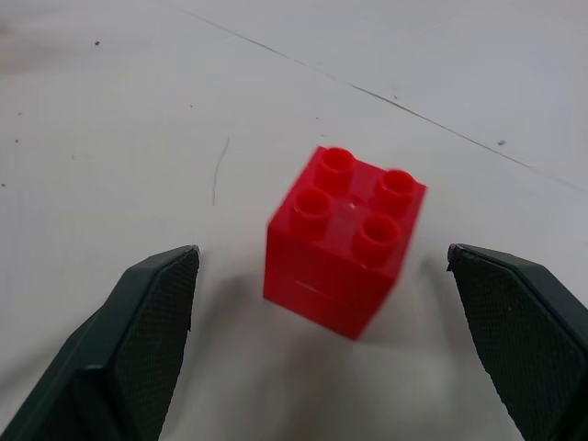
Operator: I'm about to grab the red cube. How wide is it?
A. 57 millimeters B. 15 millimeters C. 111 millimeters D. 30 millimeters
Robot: D.
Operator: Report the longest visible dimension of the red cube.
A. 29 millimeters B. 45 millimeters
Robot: B.
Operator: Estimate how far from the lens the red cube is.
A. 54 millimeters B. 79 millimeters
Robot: B.
